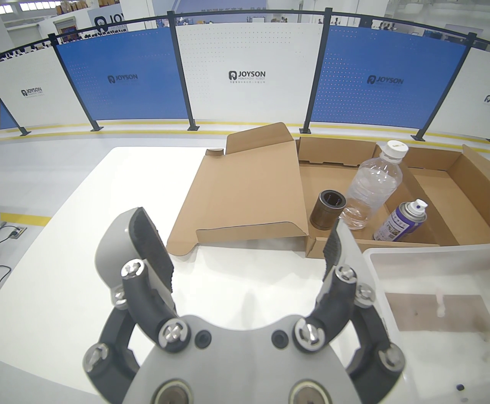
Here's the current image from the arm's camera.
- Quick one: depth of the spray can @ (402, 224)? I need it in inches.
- 11.5in
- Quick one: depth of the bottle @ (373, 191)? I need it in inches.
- 11.7in
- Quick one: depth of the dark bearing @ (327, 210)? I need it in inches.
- 13.2in
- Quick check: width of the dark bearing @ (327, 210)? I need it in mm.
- 47mm
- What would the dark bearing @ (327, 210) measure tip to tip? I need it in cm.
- 8.4cm
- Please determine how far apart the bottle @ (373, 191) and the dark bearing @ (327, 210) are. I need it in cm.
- 7.8cm
